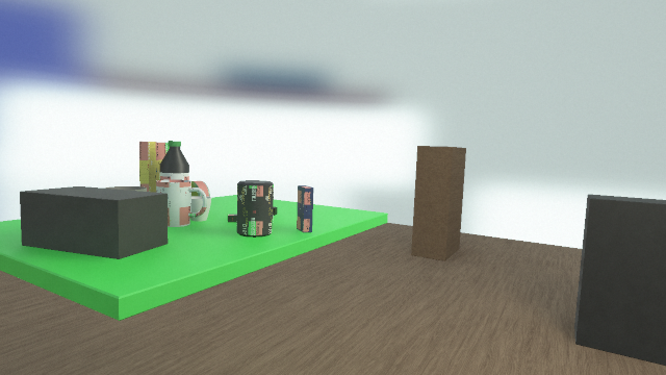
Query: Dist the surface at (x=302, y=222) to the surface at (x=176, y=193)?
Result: Roughly 281 mm
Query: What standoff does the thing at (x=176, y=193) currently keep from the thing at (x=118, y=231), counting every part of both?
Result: Roughly 118 mm
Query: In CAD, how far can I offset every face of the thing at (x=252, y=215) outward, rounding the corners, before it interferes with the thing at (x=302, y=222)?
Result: Roughly 64 mm
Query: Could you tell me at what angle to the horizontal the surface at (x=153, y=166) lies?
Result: Roughly 90°
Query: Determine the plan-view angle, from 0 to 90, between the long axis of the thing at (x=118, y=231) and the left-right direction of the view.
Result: Roughly 17°
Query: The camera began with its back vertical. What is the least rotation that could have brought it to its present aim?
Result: Roughly 6°
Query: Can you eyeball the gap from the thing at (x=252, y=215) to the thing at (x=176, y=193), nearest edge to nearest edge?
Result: Roughly 97 mm
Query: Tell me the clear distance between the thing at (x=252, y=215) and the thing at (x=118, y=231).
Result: Roughly 140 mm
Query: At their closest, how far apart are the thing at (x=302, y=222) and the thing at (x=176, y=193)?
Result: Roughly 202 mm
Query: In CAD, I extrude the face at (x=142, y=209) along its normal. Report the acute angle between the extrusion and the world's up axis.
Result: Roughly 90°
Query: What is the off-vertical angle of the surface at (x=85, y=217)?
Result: Roughly 0°
